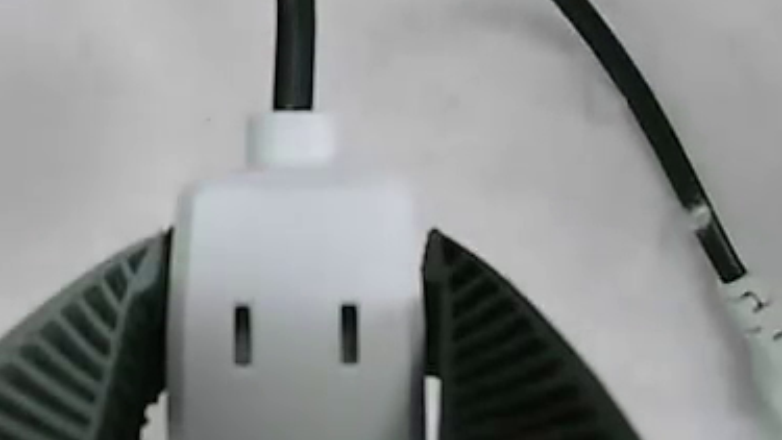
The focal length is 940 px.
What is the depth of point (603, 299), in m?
0.20
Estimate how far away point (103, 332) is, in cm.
10.5
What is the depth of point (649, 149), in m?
0.19
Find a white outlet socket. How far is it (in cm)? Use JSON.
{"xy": [292, 432], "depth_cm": 10.6}
